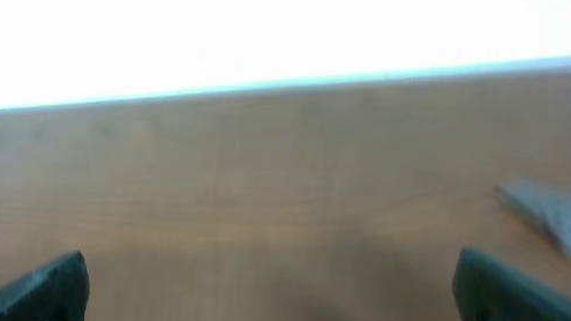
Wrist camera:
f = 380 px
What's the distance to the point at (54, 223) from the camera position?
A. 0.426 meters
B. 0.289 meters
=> A.
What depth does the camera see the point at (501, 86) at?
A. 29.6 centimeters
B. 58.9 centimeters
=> B.
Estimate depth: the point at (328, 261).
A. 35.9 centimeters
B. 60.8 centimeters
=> A.
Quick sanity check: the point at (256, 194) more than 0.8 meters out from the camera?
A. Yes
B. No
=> B.
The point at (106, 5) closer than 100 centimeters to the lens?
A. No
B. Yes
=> B.
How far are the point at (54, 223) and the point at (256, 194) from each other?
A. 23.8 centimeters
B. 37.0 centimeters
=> A.
